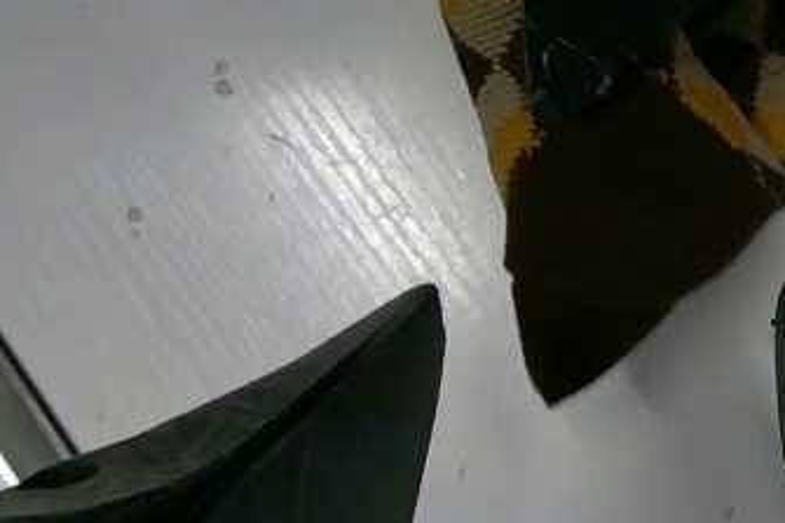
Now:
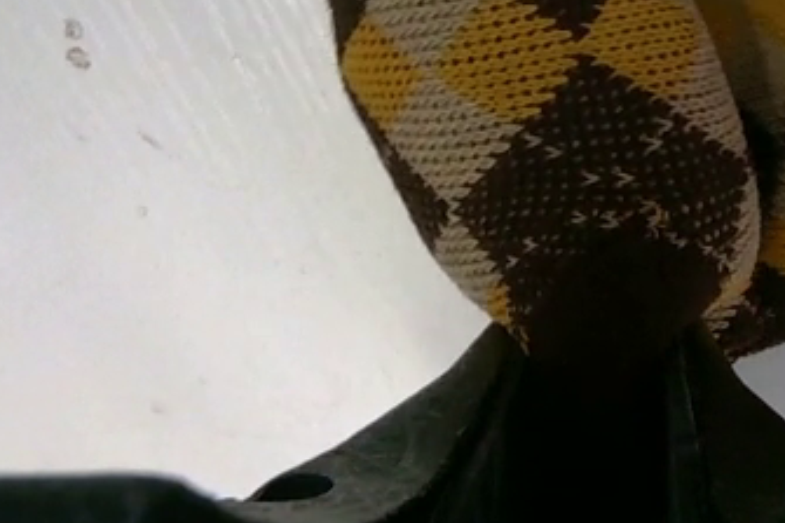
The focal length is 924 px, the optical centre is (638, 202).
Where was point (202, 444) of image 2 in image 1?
hidden
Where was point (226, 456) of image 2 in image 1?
hidden
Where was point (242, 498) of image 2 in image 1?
on the gripper
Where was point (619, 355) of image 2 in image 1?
on the gripper
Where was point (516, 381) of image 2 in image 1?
on the gripper
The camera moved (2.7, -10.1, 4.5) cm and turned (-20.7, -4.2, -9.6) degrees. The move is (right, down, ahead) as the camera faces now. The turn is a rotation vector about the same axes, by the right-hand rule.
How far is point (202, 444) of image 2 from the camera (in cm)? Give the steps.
In image 1: hidden, so can't triangulate
Depth ≈ 19.1 cm
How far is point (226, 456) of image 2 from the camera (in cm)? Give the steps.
In image 1: hidden, so can't triangulate
Depth ≈ 19.1 cm
